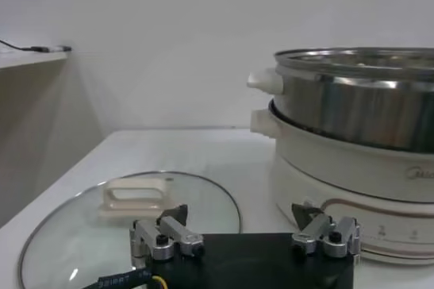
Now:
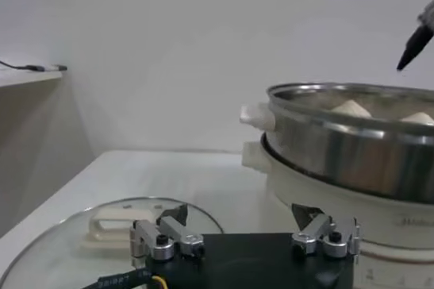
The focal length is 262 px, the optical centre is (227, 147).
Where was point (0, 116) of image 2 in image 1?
[10, 100]
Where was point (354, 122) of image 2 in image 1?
[364, 74]
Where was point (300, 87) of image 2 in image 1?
[307, 53]
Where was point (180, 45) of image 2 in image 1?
[183, 19]
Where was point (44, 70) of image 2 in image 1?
[49, 51]
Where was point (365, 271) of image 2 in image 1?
[377, 227]
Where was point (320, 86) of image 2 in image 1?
[328, 52]
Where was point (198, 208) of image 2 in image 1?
[210, 180]
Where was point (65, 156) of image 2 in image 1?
[75, 137]
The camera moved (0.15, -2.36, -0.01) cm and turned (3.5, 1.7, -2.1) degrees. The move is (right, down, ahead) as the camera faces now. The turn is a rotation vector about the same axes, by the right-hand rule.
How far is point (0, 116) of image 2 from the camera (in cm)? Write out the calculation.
Same point in image 1: (10, 100)
Lens distortion: small
Without the rotation = (10, 100) rotated by (-3.5, -1.7, 2.1) degrees = (0, 107)
Shift in y = 107 - 116 = -9 px, too small to triangulate
Estimated depth ≈ 70.8 cm
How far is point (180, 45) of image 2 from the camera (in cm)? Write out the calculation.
Same point in image 1: (183, 19)
Lens distortion: small
Without the rotation = (183, 19) rotated by (-3.5, -1.7, 2.1) degrees = (181, 36)
Shift in y = 36 - 45 = -9 px, too small to triangulate
Estimated depth ≈ 64.4 cm
